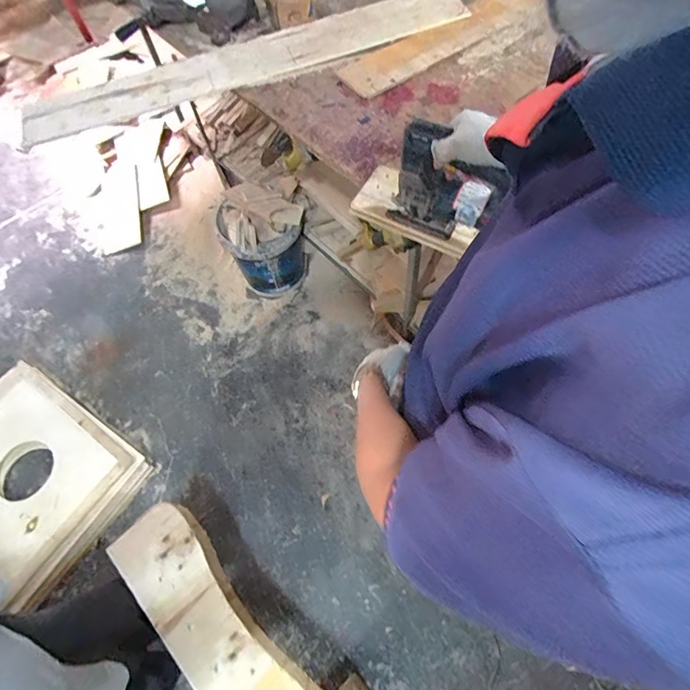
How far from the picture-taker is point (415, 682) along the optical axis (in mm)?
1071

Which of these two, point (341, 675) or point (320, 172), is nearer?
point (341, 675)

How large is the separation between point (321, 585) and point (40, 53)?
8.723 feet

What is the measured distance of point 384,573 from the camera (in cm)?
118.4

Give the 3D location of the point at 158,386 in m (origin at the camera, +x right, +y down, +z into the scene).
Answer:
(-0.654, 0.146, 1.454)

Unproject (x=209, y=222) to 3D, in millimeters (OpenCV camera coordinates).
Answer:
(-553, -502, 1694)

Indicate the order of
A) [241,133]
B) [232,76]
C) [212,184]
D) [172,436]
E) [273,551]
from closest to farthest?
[232,76] → [273,551] → [172,436] → [241,133] → [212,184]

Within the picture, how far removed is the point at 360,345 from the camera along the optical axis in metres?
1.467

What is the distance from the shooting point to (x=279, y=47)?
3.248 feet

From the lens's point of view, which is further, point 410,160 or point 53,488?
point 53,488

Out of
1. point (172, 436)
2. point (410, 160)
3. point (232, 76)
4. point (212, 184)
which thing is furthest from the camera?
point (212, 184)

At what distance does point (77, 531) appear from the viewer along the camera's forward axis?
1252 millimetres

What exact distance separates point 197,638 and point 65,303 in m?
1.338

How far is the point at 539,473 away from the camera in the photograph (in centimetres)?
11.4

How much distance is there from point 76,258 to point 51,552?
109.3 centimetres

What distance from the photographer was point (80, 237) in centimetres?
171.6

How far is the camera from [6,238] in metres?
1.763

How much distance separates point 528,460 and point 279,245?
50.74 inches

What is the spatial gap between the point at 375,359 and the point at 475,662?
3.244 feet

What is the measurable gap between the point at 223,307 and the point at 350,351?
517 mm

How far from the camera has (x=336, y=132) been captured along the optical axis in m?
0.896

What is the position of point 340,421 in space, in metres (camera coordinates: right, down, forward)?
(-0.013, 0.254, 1.376)

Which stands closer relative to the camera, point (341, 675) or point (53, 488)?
point (341, 675)
